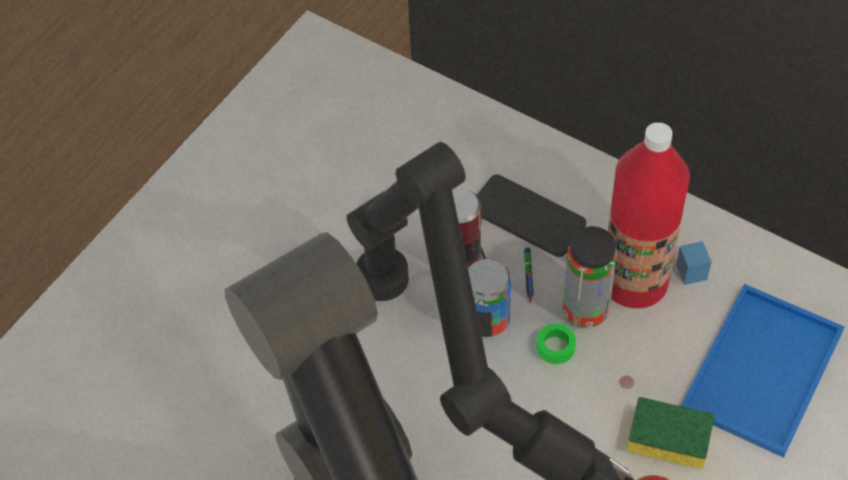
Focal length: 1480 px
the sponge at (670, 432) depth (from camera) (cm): 179
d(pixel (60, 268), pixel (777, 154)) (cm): 154
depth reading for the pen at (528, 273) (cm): 195
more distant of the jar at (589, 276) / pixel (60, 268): pixel (60, 268)
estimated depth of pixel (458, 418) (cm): 157
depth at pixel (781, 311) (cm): 191
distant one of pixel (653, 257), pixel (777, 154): pixel (777, 154)
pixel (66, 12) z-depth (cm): 350
